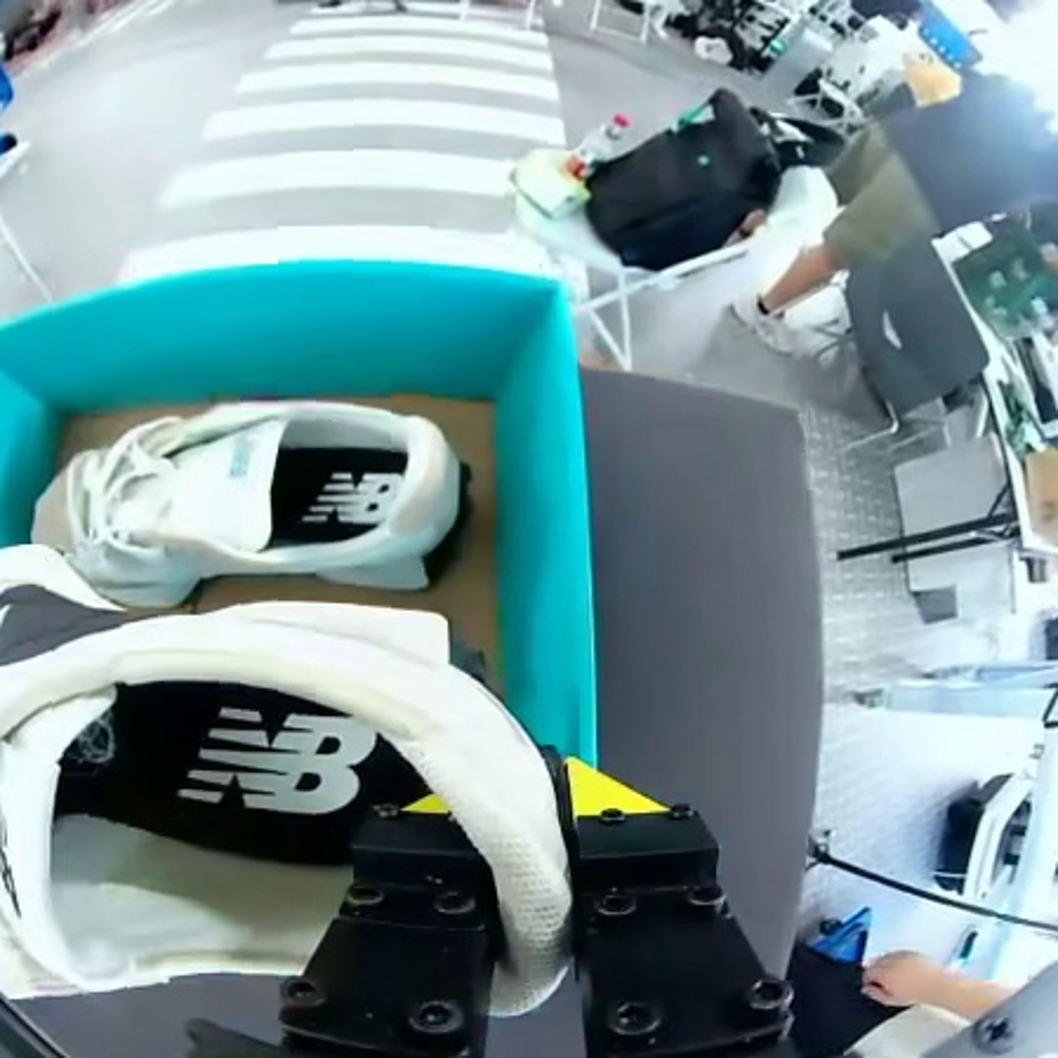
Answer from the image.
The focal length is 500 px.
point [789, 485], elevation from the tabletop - 0.000 m.
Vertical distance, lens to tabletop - 0.331 m.
